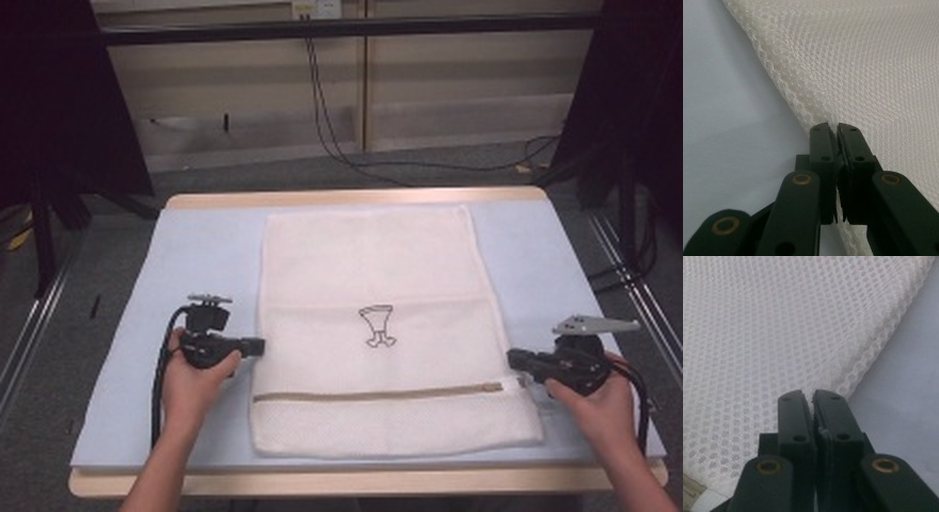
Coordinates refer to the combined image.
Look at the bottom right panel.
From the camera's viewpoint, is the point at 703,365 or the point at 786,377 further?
the point at 703,365

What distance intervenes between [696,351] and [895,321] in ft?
0.324

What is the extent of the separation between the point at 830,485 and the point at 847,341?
7.0 cm

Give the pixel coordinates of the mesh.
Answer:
(728,318)

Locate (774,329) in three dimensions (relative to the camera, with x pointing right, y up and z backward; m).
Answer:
(-0.018, 0.027, -0.155)

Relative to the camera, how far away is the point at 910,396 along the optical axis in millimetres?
134

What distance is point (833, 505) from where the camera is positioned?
0.247 ft

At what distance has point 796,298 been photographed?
6.52 inches

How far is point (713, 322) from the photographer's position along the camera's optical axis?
0.552ft

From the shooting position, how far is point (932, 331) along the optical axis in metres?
0.151

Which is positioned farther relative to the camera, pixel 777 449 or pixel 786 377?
pixel 786 377

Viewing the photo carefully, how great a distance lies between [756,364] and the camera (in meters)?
0.142

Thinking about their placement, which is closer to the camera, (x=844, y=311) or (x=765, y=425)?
(x=765, y=425)

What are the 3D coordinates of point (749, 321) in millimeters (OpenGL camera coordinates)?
(-32, 33, -163)

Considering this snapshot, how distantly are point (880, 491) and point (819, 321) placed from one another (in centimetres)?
10.2

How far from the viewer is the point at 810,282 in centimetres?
16.9

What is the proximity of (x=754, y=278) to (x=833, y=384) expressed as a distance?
0.097 metres

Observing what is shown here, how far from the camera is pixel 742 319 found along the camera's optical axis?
0.165 m
